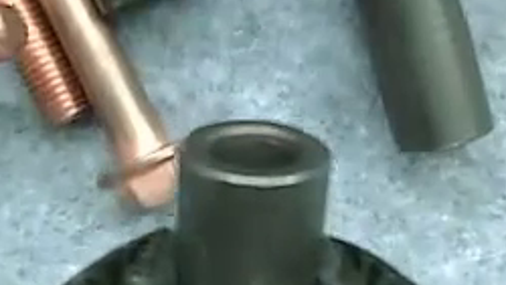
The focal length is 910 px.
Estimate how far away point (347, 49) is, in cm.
16.9
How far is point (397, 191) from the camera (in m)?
0.171
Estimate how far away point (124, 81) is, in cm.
16.2
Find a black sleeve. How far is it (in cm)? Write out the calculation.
Pixel: (254, 261)
Edges: (176, 270), (318, 277)
Apparent span = sqrt((318 - 176)^2 + (277 - 270)^2) = 142 px
Actual span ≈ 1.7 cm
Depth = focal length * actual span / apparent span = 910 * 1.7 / 142 = 10.9 cm
